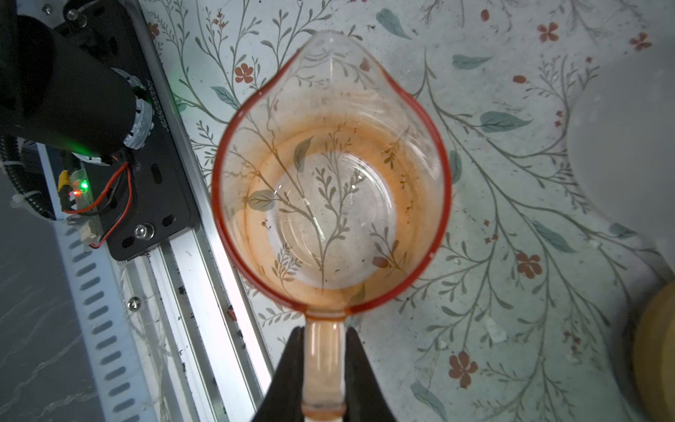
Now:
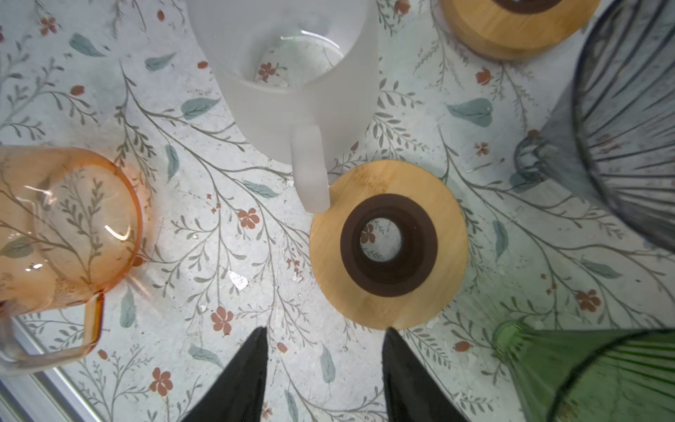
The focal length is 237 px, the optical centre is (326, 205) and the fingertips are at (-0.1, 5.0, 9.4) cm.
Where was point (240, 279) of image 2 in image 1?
[498, 330]
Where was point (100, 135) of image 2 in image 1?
[381, 116]
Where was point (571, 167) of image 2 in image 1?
out of view
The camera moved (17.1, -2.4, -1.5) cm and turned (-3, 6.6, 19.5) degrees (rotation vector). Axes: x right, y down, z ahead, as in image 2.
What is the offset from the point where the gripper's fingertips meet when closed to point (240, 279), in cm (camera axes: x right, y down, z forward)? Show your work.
Same point in image 1: (498, 330)
Lens distortion: small
With the camera's turn undone = (498, 330) rotated by (3, -6.6, -19.5) degrees = (483, 252)
Parallax in x = 483 - 240 = 243 px
Pixels from centre = 483 - 326 = 157 px
Depth = (focal length * move right - pixels from centre * move ahead) / parallax = (237 * 17.1 - 157 * (-1.5)) / 243 = (4052.7 - (-235.5)) / 243 = 4288.2 / 243 = 17.6 cm
Right of the camera ≈ -6.4 cm
Down from the camera ≈ 5.2 cm
From the fingertips = (right, down, depth) - fingertips = (-6.4, 5.2, 17.6) - (-0.1, 5.0, 9.4) = (-6.3, 0.2, 8.2) cm
Between the fingers? no
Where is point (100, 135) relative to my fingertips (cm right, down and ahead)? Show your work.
Same point in image 1: (381, 116)
Lens distortion: small
With the camera's turn undone = (381, 116) rotated by (3, -6.6, -19.5) degrees = (319, 94)
Parallax in x = 319 - 100 = 219 px
Pixels from centre = 319 - 326 = -7 px
Depth = (focal length * move right - pixels from centre * move ahead) / parallax = (237 * 17.1 - (-7) * (-1.5)) / 219 = (4052.7 - 10.5) / 219 = 4042.2 / 219 = 18.5 cm
Right of the camera ≈ -17.6 cm
Down from the camera ≈ -5.1 cm
From the fingertips = (right, down, depth) - fingertips = (-17.6, -5.1, 18.5) - (-0.1, 5.0, 9.4) = (-17.5, -10.1, 9.1) cm
Between the fingers? no
